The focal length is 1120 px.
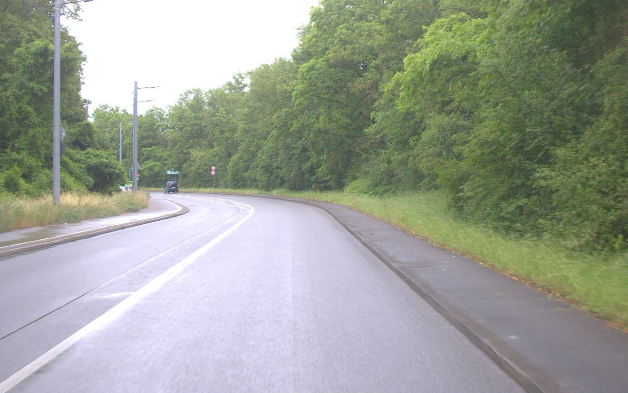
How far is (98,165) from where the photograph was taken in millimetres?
66011

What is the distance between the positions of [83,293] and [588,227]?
9.87 m

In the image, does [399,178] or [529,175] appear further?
[399,178]

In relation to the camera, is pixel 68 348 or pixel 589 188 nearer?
pixel 68 348

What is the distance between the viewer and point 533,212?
2487 cm

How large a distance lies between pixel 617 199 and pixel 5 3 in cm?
5760

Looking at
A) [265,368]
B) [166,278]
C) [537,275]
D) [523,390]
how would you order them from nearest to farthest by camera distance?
1. [523,390]
2. [265,368]
3. [537,275]
4. [166,278]

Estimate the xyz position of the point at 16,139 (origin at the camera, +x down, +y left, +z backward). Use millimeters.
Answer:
(-2931, 16442, -62363)

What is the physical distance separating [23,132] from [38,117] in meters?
1.59

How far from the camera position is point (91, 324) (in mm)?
12041

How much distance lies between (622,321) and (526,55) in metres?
15.1

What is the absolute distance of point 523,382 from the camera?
818 centimetres

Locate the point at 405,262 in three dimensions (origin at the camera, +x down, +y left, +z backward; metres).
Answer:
(1.16, -1.57, -18.90)

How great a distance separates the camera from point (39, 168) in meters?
60.2

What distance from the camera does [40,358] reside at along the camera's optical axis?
9.68 metres

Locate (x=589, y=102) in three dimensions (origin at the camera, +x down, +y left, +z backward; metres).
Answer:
(-1.84, -5.74, -23.18)

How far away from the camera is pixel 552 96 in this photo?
25664 mm

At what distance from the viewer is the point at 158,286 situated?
640 inches

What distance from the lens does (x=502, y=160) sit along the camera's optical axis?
26.4 m

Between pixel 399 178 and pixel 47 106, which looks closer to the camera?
pixel 47 106

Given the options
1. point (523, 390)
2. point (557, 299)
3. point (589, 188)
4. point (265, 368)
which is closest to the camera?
point (523, 390)

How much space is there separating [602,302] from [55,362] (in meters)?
5.54

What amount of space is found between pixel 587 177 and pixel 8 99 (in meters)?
50.1
